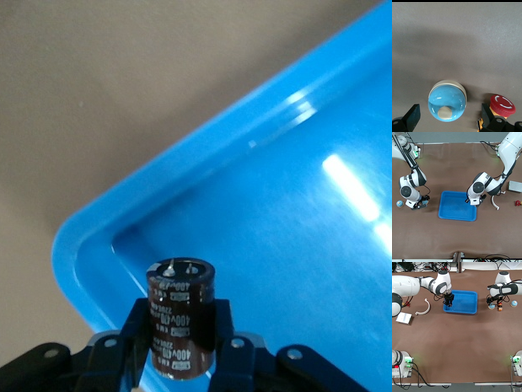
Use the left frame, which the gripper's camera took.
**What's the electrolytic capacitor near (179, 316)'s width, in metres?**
0.027 metres

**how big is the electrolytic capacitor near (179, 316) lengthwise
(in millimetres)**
51 millimetres

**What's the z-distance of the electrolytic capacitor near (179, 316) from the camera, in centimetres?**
13.0 centimetres

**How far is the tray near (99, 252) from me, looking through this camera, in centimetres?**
18.5 centimetres

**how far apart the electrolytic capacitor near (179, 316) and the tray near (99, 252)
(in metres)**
0.076 metres

